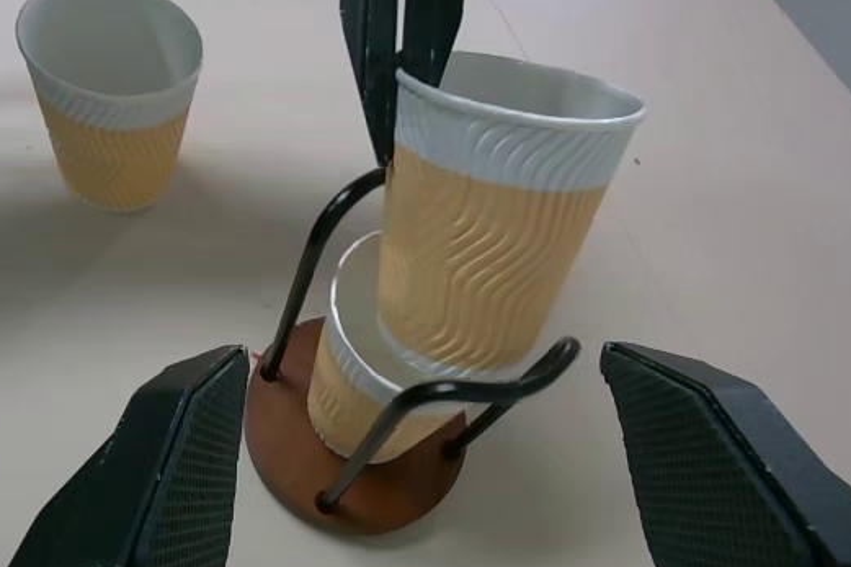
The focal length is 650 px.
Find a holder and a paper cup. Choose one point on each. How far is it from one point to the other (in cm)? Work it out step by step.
Holder: at (342, 494), depth ≈ 26.3 cm
Paper cup: at (113, 53), depth ≈ 30.3 cm
Difference across the image ≈ 22.4 cm
Depth difference = 30.3 - 26.3 = 4.0 cm
Distance = √(difference across the image² + depth difference²) = √(22.4² + 4.0²) = 22.8 cm
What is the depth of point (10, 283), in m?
0.29
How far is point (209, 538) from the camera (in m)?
0.08
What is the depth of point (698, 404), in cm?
7.7
